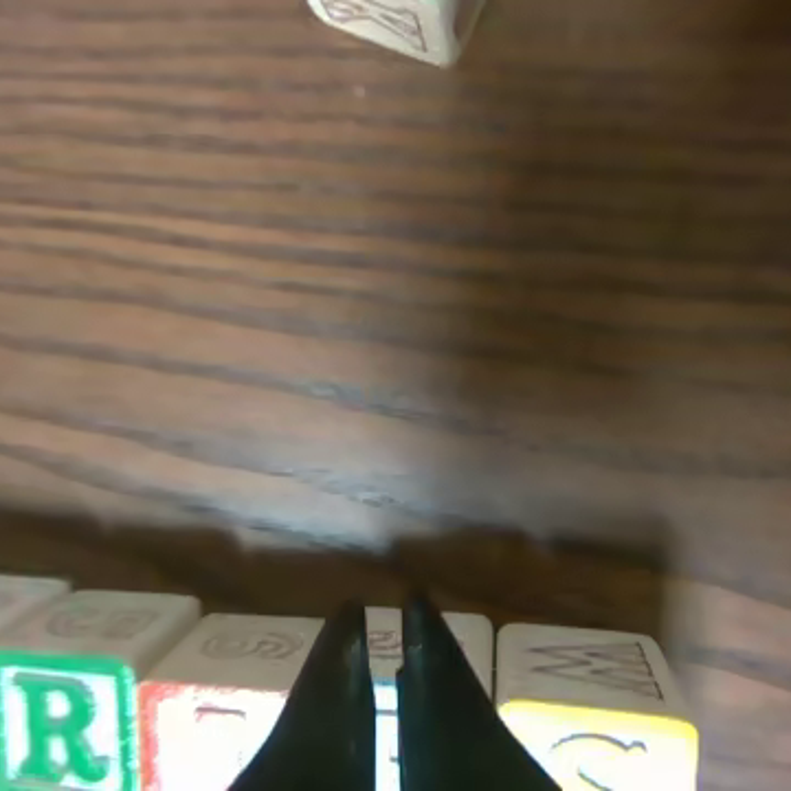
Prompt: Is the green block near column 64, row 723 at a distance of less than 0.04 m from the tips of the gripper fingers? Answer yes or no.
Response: no

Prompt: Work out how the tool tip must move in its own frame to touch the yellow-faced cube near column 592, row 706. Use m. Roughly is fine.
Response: right 0.04, down 0.02 and forward 0.01

